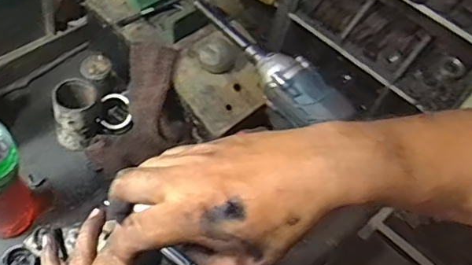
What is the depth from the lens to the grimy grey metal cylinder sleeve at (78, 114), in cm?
86.6
